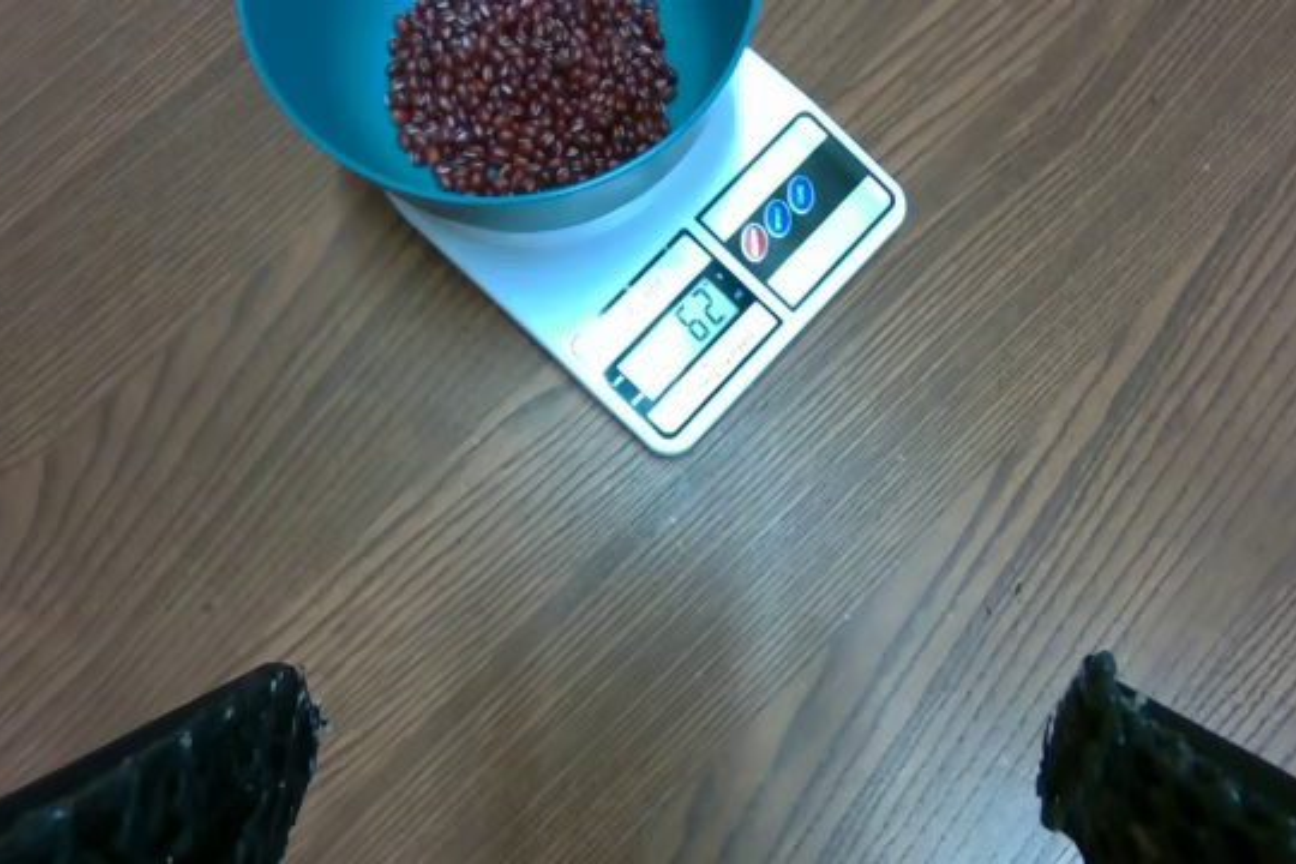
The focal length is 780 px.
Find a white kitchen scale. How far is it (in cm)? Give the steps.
Location: (668, 291)
Edge pixels: (532, 334), (778, 75)
Size in the image = √((778 - 532)² + (334 - 75)²) = 357 px
Actual size ≈ 15.0 cm
Distance from the camera = focal length · actual size / size in the image = 780 · 15.0 / 357 = 32.8 cm
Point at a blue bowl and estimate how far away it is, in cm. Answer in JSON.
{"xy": [315, 39], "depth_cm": 27.1}
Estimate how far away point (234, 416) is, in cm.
32.2
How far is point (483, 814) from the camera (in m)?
0.300
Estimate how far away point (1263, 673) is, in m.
0.316
